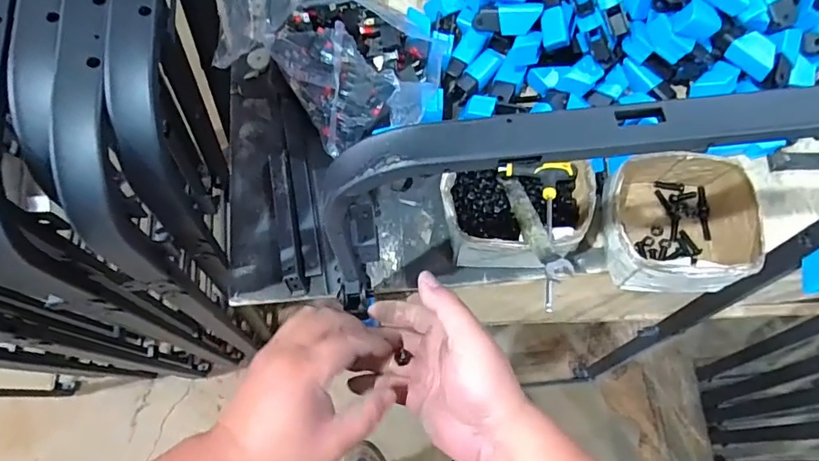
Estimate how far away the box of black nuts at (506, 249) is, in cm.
57.4
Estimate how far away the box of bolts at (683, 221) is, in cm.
57.6
